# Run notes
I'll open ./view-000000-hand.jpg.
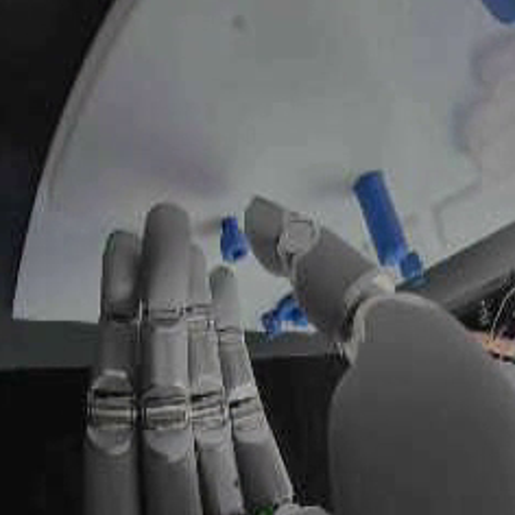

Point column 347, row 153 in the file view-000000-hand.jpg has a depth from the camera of 14.4 centimetres.
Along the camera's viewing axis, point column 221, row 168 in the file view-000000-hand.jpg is 13.1 centimetres out.
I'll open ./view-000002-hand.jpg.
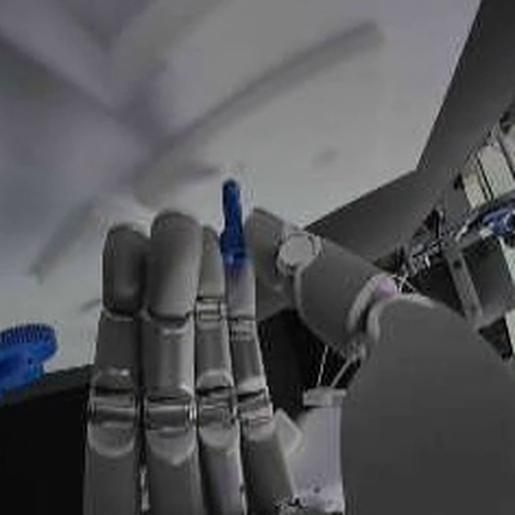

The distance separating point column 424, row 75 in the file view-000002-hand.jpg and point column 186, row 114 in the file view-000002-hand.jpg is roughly 11.6 centimetres.
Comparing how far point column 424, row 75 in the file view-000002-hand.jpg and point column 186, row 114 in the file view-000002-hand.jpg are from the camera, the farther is point column 424, row 75 in the file view-000002-hand.jpg.
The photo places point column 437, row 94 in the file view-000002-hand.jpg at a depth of 14.7 centimetres.
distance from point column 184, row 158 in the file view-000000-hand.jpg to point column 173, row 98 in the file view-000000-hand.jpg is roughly 2.4 centimetres
